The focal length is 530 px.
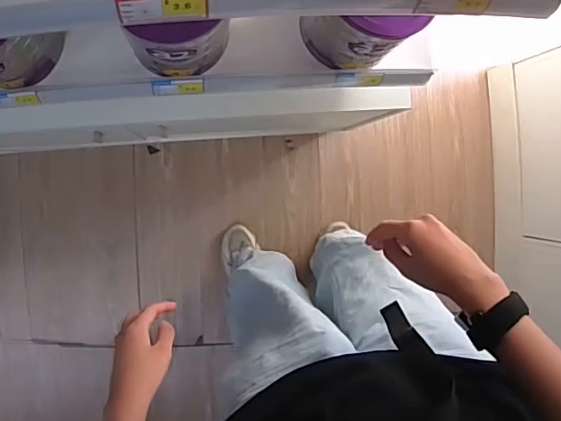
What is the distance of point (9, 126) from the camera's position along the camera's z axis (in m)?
0.744

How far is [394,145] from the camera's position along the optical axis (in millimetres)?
1390

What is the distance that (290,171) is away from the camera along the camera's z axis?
1.340m

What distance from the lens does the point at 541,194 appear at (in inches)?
46.15

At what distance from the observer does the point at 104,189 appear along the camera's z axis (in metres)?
1.258

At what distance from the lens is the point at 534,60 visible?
116.2 centimetres

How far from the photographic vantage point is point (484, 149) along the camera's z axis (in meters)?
1.448

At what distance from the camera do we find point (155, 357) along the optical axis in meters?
0.499
